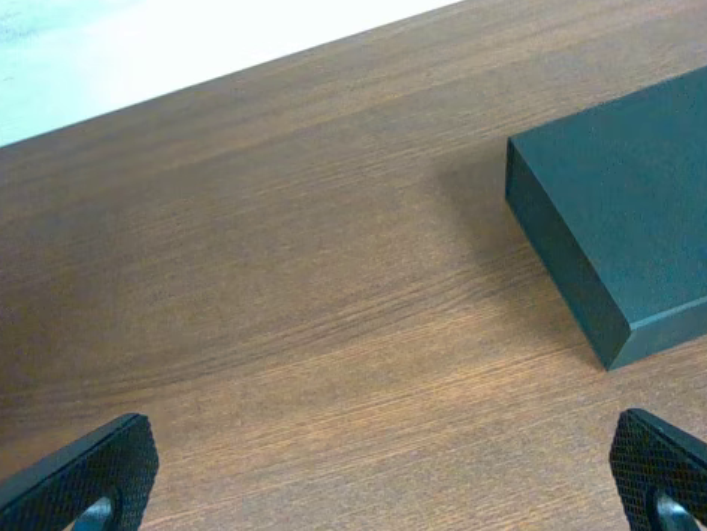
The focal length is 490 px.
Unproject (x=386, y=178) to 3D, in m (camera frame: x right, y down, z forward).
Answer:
(0.035, -0.089, 0.500)

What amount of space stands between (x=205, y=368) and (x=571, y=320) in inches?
12.39

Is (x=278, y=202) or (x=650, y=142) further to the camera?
(x=278, y=202)

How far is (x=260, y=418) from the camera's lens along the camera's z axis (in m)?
0.401

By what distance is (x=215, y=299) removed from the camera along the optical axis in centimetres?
47.2

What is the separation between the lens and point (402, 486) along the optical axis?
0.350 metres

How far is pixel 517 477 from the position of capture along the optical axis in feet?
1.098

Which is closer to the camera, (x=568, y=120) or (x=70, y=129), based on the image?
(x=568, y=120)

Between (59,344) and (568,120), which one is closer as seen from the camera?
(568,120)

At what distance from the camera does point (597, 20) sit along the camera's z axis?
554 millimetres

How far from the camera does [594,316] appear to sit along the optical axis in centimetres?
34.0

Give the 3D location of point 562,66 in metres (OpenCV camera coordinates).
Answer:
(0.235, -0.224, 0.528)

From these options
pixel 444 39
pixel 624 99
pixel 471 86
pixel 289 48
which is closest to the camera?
pixel 624 99

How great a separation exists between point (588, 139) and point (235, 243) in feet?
1.116

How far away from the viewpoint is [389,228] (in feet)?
1.537

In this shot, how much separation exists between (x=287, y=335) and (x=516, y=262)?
0.212 m

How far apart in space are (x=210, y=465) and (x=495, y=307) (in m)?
0.264

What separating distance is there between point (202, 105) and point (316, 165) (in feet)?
0.668

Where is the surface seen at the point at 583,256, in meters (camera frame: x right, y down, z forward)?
(0.159, -0.006, 0.324)

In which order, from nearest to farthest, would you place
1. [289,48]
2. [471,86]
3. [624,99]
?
1. [624,99]
2. [471,86]
3. [289,48]

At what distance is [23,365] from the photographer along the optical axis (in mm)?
483

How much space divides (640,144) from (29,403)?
22.34 inches

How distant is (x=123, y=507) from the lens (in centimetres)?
8.8
